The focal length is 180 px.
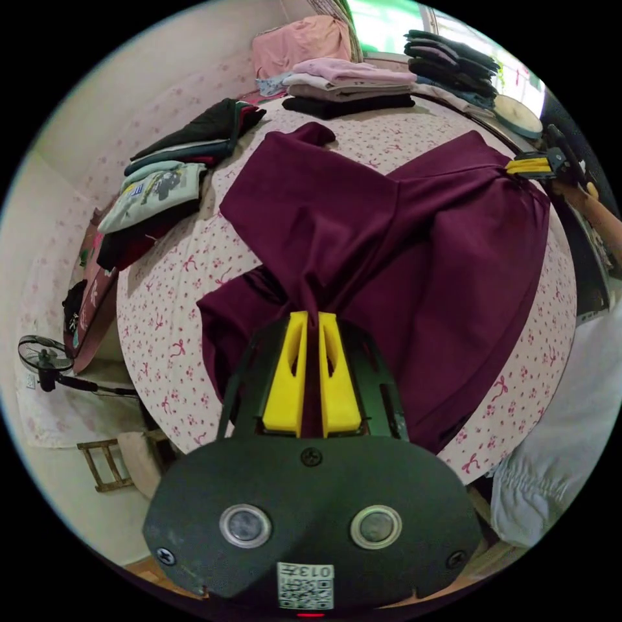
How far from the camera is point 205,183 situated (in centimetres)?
34.2

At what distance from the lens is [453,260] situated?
163 mm

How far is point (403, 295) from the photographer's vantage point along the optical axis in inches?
7.53

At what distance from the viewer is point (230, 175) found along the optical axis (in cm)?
33.7

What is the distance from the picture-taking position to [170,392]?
23.6 cm

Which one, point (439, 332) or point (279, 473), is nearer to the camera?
point (279, 473)

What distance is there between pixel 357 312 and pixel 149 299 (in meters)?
0.416

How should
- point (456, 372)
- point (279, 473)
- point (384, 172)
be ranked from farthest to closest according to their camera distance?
point (384, 172), point (456, 372), point (279, 473)

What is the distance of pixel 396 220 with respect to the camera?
19.7 centimetres

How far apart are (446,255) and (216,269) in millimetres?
326

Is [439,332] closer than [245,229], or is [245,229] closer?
[439,332]

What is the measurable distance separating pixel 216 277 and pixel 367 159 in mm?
357

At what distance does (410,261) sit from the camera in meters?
0.199

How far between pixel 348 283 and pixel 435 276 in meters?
0.101

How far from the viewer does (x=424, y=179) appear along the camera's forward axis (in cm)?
18.7

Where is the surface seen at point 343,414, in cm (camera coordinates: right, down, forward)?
(1.2, 3.9, 6.4)

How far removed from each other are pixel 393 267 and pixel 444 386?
0.146 m

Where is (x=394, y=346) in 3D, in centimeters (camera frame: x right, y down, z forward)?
(8.7, 3.4, 18.2)

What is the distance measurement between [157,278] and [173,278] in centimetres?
6.9

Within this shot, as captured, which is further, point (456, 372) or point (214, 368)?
point (214, 368)

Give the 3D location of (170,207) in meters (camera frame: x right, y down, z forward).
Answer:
(-0.287, -0.217, 0.261)

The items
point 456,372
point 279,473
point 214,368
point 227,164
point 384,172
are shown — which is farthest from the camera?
point 227,164

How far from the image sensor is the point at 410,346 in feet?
0.568
